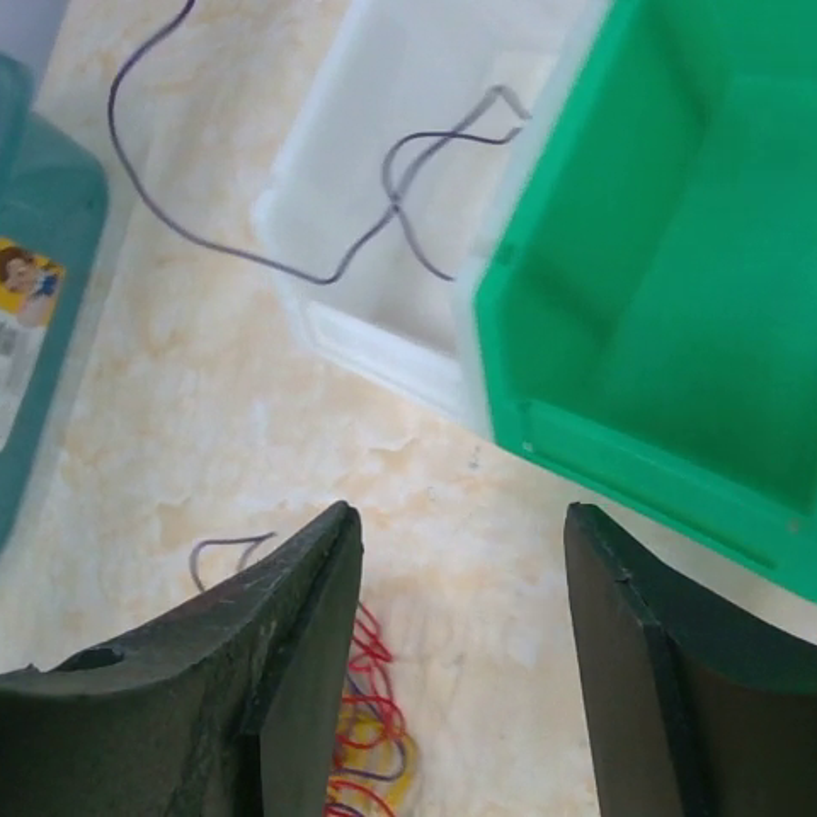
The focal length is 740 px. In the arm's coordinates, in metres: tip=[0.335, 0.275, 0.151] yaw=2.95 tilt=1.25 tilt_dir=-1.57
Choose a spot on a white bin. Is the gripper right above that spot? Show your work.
White bin: pixel (422, 51)
Where the gripper would land: (663, 578)
Offset right in the image ≈ -0.070 m
Offset up in the image ≈ 0.220 m
Image right, in the arm's axes = (cos(yaw), sin(yaw)) = (cos(2.95), sin(2.95)) = (-0.982, 0.190)
Image up, in the arm's axes = (-sin(yaw), cos(yaw)) = (-0.190, -0.982)
Move = offset right × image right + offset up × image up = -0.070 × (-0.982, 0.190) + 0.220 × (-0.190, -0.982) = (0.027, -0.229) m
New position = tip + move = (0.335, 0.275) + (0.027, -0.229) = (0.362, 0.046) m
Distance to move = √(0.027² + (-0.229)²) = 0.231 m
Lined up (within 0.02 m)? 0.231 ≥ 0.02, so no
